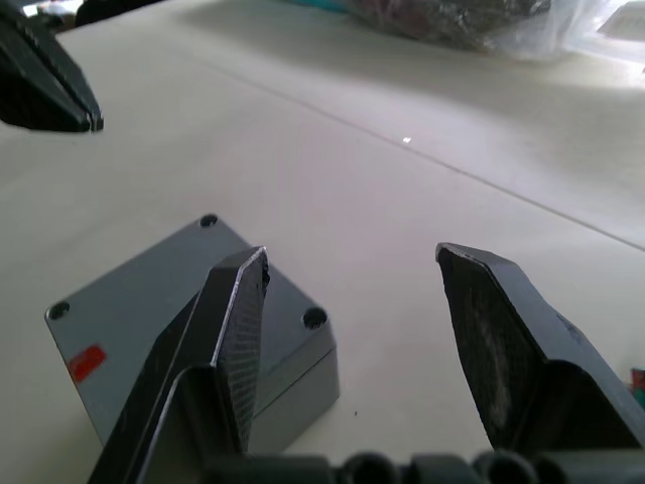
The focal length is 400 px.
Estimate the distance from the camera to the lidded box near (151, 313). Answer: The z-distance from the camera to the lidded box near (151, 313) is 133 mm.
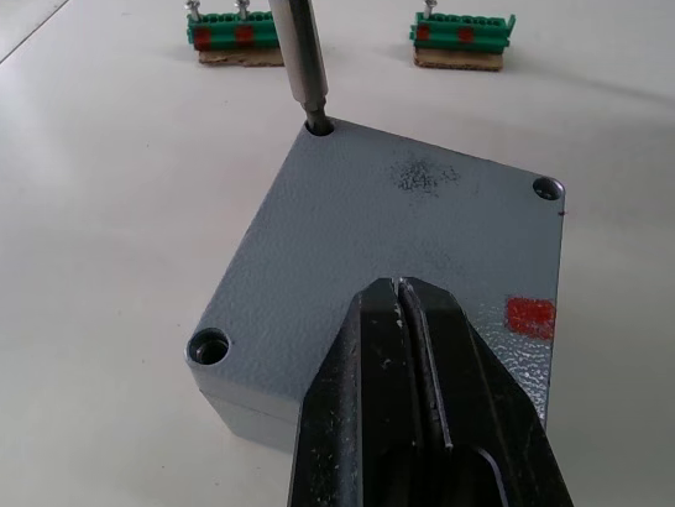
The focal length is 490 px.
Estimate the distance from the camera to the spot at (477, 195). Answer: The z-distance from the camera to the spot at (477, 195) is 126 mm.
